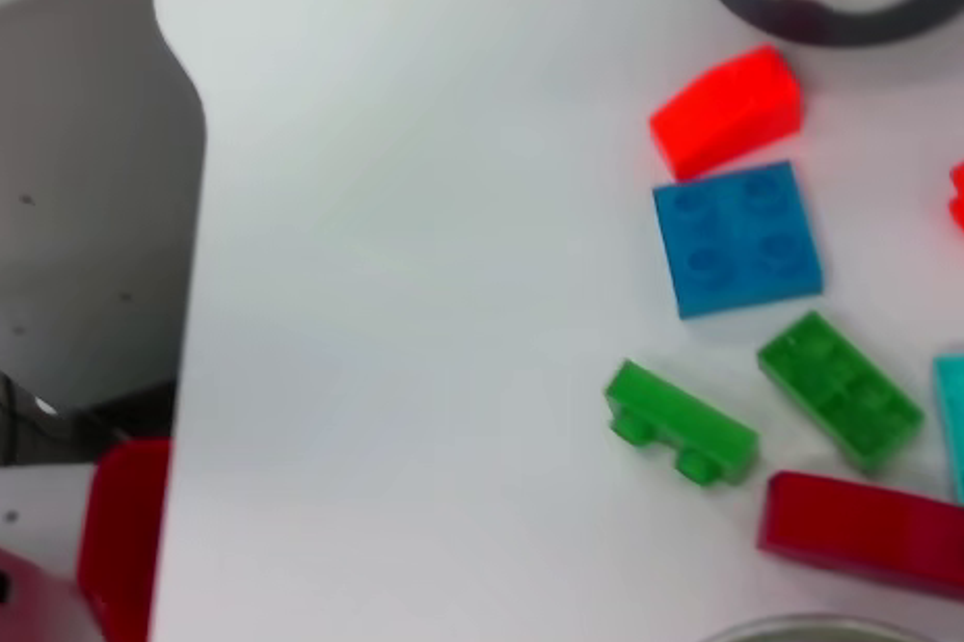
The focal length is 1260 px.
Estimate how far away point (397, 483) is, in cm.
29.4
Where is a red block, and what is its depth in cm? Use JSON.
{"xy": [746, 100], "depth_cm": 29.4}
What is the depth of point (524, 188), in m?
0.319
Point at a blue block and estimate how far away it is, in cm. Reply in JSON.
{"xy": [738, 235], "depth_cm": 28.6}
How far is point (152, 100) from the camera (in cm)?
79.6
